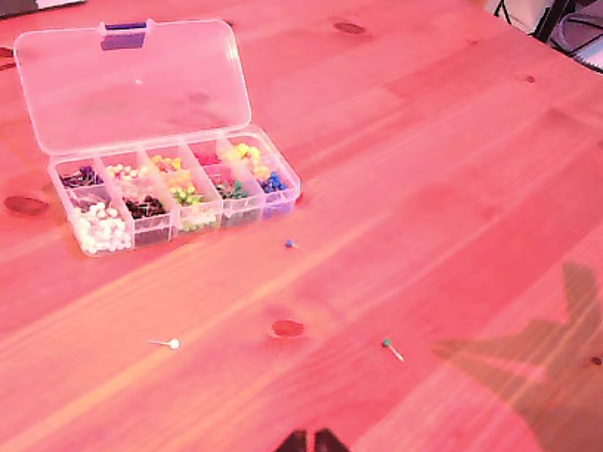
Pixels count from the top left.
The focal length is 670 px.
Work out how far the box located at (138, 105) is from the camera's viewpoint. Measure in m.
0.403
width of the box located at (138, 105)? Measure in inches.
5.0
